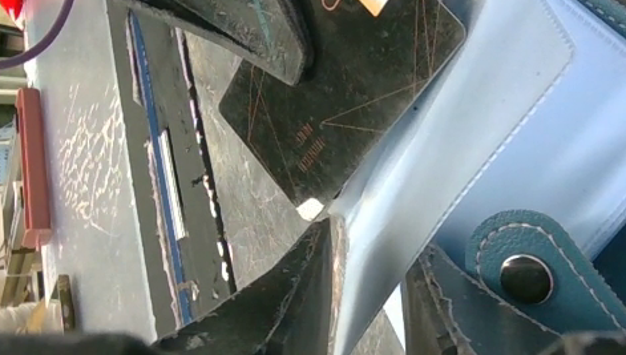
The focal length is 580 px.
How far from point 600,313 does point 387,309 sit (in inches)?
3.71

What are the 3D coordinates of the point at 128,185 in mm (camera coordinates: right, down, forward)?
(-129, 5, 421)

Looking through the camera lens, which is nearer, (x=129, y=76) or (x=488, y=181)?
(x=488, y=181)

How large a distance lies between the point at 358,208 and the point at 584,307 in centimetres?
8.7

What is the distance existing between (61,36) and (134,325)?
363 mm

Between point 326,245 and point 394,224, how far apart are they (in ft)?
0.095

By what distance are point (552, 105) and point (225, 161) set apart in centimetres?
19.8

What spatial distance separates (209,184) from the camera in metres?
0.302

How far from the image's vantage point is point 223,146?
0.286 metres

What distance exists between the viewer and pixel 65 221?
24.82 inches

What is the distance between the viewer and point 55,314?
2.015 ft

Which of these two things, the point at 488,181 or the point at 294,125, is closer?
the point at 488,181

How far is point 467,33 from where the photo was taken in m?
0.132

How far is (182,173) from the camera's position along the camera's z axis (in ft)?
1.093

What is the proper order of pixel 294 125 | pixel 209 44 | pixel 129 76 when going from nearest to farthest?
pixel 294 125 → pixel 209 44 → pixel 129 76

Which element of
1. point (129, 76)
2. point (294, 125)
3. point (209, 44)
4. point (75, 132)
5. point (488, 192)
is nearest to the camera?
point (488, 192)

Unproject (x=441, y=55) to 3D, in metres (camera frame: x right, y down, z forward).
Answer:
(0.032, -0.030, 0.140)

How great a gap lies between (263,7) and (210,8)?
2.2cm

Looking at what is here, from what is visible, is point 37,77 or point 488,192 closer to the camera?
point 488,192

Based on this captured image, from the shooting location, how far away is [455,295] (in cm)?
9.2

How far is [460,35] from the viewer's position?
5.26 inches

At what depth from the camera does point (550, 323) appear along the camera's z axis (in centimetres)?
9.0

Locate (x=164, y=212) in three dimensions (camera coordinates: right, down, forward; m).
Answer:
(-0.088, 0.021, 0.357)
